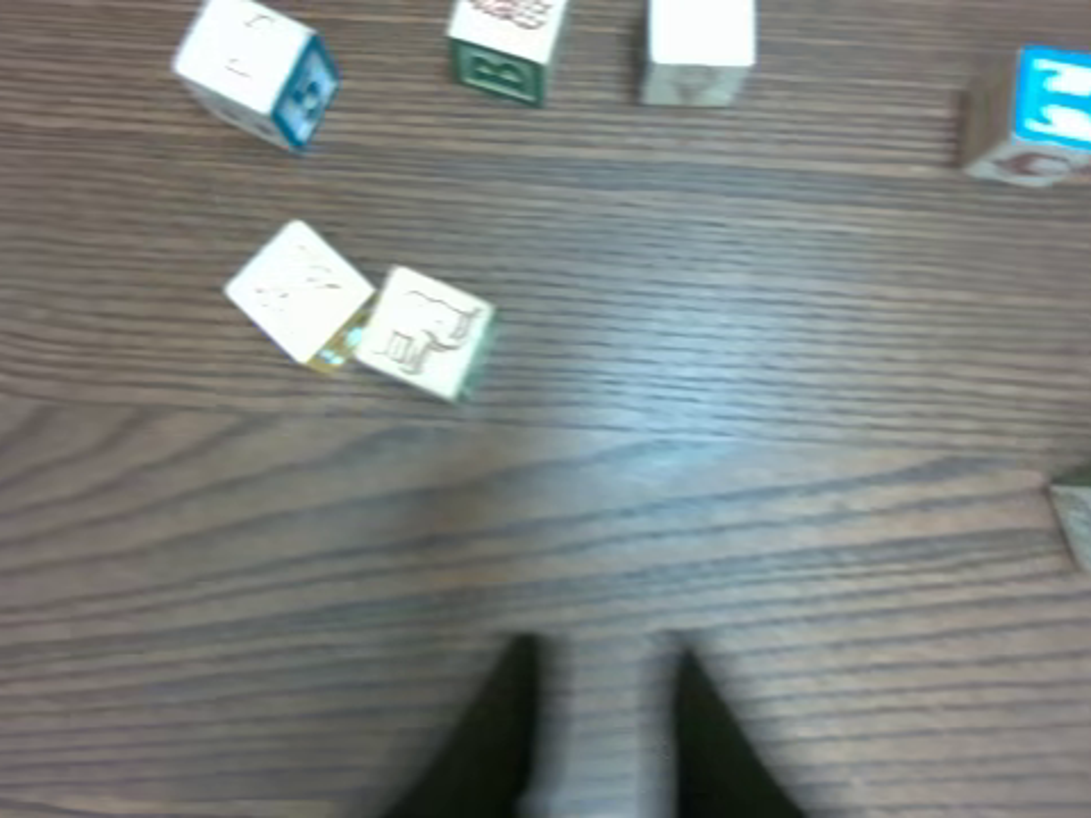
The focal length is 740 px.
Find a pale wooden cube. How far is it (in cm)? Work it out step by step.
Pixel: (298, 291)
Edge pixels: (260, 251), (353, 344)
Size in pixels = √((353 - 260)² + (344 - 251)²) = 132 px
Real size ≈ 3.6 cm
Depth = focal length × real size / size in pixels = 740 × 3.6 / 132 = 20.2 cm
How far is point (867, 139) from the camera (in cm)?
24.8
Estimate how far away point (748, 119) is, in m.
0.25
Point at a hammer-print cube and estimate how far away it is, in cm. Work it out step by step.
Pixel: (1042, 110)
Edge pixels: (1032, 184), (1050, 49)
Size in pixels = √((1050 - 1032)² + (184 - 49)²) = 136 px
Real size ≈ 4.1 cm
Depth = focal length × real size / size in pixels = 740 × 4.1 / 136 = 22.3 cm
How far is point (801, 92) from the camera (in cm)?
24.8
